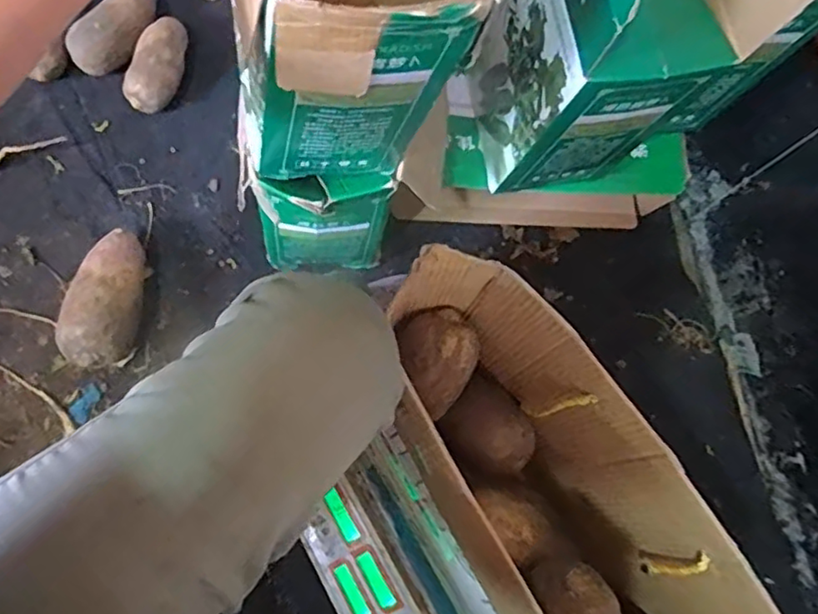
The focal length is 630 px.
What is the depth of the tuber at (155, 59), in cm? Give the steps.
Endpoints: (176, 18), (139, 112)
Physical size ~ 14.6 cm
Size in the image = sqrt((176 - 139)**2 + (112 - 18)**2) = 101 px
Distance from the camera = focal length * physical size / size in the image = 630 * 14.6 / 101 = 91.1 cm
